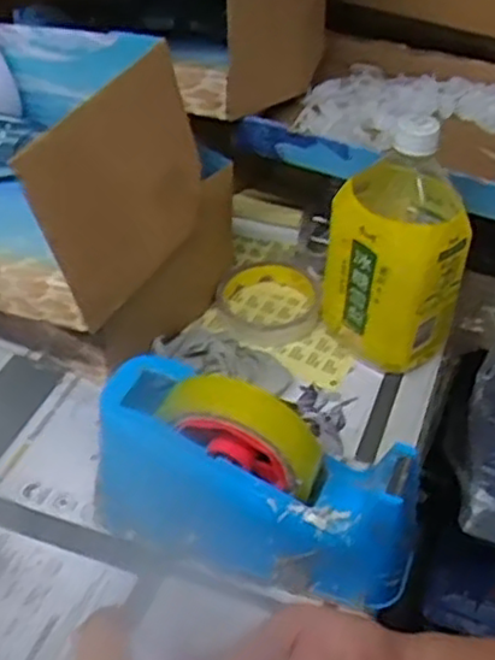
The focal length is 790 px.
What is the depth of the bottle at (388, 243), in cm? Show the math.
Endpoints: (413, 115), (385, 371)
Physical size ≈ 19.5 cm
Size in pixels = √((413 − 385)² + (371 − 115)²) = 258 px
Depth = focal length × physical size ÷ size in pixels = 790 × 19.5 ÷ 258 = 59.7 cm
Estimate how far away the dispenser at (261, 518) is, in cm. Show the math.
Endpoints: (99, 431), (416, 539)
Physical size ≈ 19.9 cm
Size in pixels = √((416 − 99)² + (539 − 431)²) = 335 px
Depth = focal length × physical size ÷ size in pixels = 790 × 19.9 ÷ 335 = 46.9 cm
